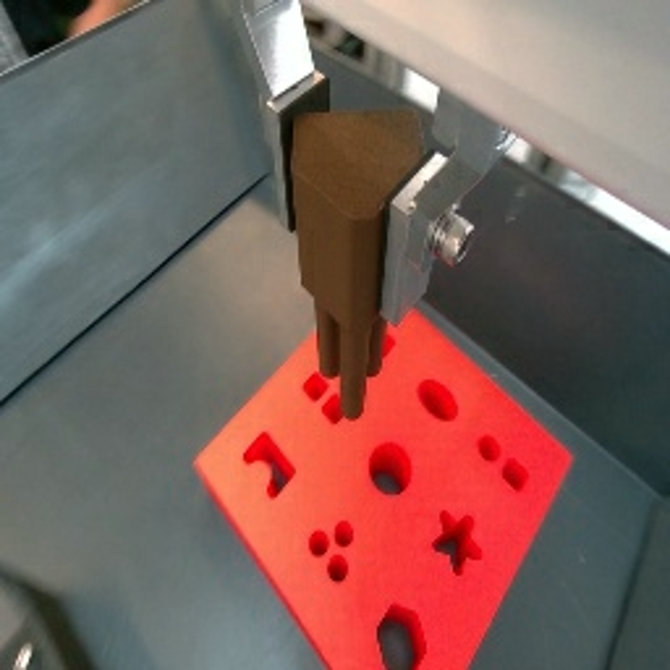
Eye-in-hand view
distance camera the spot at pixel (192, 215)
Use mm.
523 mm.

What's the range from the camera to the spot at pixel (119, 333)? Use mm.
460 mm.

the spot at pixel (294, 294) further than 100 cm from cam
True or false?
False.

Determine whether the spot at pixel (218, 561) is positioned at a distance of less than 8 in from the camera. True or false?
False.

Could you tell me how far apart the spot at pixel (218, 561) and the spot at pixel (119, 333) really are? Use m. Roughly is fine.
0.23 m.

